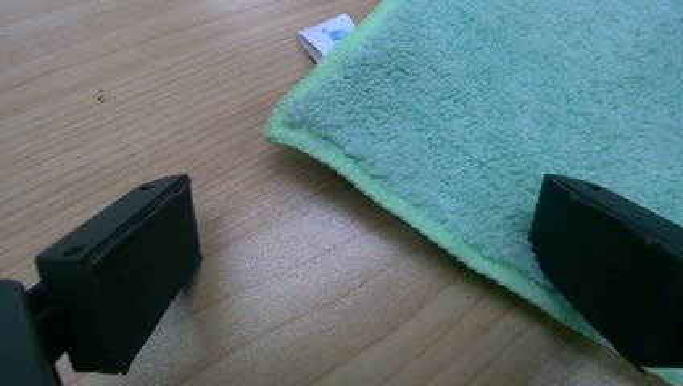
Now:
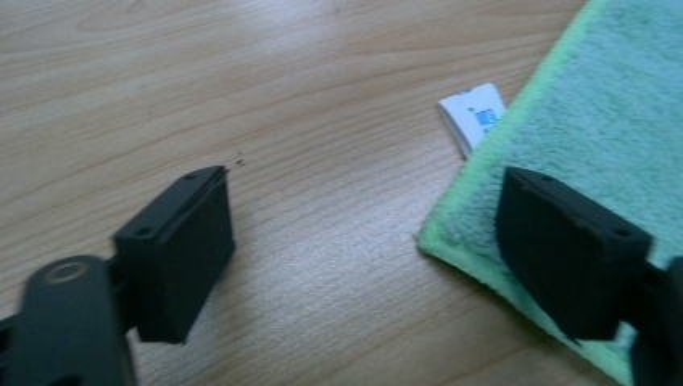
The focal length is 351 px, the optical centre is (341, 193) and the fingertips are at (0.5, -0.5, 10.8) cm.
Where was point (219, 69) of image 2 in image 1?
[85, 15]
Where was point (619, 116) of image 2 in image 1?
[466, 28]
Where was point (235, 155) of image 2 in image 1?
[97, 92]
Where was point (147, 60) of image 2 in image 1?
[8, 9]
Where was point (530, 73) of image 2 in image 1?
out of view
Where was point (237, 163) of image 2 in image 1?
[98, 99]
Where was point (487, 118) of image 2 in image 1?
[339, 35]
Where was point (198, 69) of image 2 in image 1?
[64, 16]
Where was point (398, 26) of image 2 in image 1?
out of view
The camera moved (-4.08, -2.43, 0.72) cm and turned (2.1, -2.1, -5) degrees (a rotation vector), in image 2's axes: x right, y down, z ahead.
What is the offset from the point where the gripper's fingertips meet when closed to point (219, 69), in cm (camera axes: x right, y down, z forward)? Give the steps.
In image 1: (85, 15)
Lens distortion: small
Without the rotation = (85, 15) rotated by (-2.1, 2.1, 5) degrees = (124, 15)
Parallax in x = 124 − 219 = -95 px
Pixels from centre = 124 − 341 = -217 px
Depth = (focal length × move right − pixels from centre × move ahead) ÷ parallax = (351 × (-4.08) − (-217) × 0.72) ÷ (-95) = (-1432.08 − (-156.24)) ÷ (-95) = -1275.84 ÷ (-95) = 13.4 cm
Right of the camera = (x − centre x) × depth ÷ focal length = (219 − 341) × 13.4 ÷ 351 = -4.7 cm
Down from the camera = (y − centre y) × depth ÷ focal length = (69 − 193) × 13.4 ÷ 351 = -4.7 cm
Offset = (right, down, depth) − fingertips = (-4.7, -4.7, 13.4) − (0.5, -0.5, 10.8) = (-5.2, -4.2, 2.6) cm
Would the fingertips close on that exact spot? no
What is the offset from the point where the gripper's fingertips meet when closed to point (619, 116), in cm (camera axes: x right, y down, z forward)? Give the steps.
In image 1: (466, 28)
Lens distortion: small
Without the rotation = (466, 28) rotated by (-2.1, 2.1, 5) degrees = (492, 53)
Parallax in x = 492 − 619 = -127 px
Pixels from centre = 492 − 341 = 151 px
Depth = (focal length × move right − pixels from centre × move ahead) ÷ parallax = (351 × (-4.08) − 151 × 0.72) ÷ (-127) = (-1432.08 − 108.72) ÷ (-127) = -1540.8 ÷ (-127) = 12.1 cm
Right of the camera = (x − centre x) × depth ÷ focal length = (619 − 341) × 12.1 ÷ 351 = 9.6 cm
Down from the camera = (y − centre y) × depth ÷ focal length = (116 − 193) × 12.1 ÷ 351 = -2.7 cm
Offset = (right, down, depth) − fingertips = (9.6, -2.7, 12.1) − (0.5, -0.5, 10.8) = (9.1, -2.2, 1.3) cm
Would the fingertips close on that exact spot? no
